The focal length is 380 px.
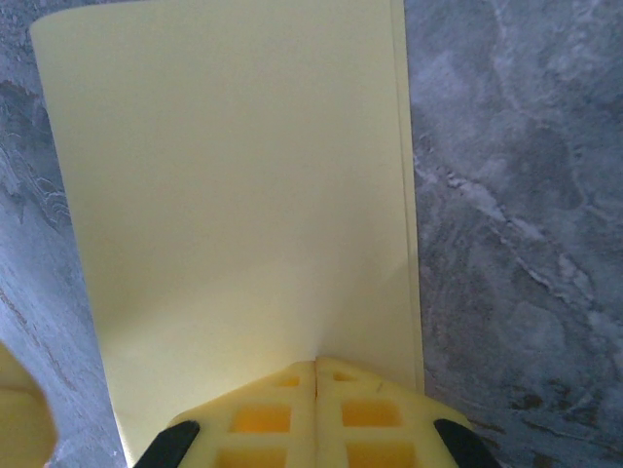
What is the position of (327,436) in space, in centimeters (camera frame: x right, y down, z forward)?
(0.2, 3.2, 5.9)

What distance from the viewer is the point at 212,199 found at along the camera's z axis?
0.097 m

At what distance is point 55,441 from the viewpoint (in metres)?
0.071

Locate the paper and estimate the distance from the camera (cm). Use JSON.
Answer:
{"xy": [234, 175], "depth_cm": 9.1}

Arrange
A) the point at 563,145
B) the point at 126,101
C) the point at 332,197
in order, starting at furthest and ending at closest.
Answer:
the point at 126,101 > the point at 332,197 > the point at 563,145

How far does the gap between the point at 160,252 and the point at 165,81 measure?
0.050 meters

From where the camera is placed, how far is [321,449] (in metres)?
0.056

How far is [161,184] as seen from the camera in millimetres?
107

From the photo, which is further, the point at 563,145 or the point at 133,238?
the point at 133,238

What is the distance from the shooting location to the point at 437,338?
0.075 metres

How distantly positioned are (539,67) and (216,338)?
10.0 cm

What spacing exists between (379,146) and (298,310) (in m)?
0.043

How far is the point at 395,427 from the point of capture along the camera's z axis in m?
0.062

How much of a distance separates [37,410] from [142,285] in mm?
62

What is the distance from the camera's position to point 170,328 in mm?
125

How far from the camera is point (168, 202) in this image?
0.351 ft

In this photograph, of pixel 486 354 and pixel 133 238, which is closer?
pixel 486 354

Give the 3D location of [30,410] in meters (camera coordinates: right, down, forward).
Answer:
(-0.051, 0.032, 0.068)
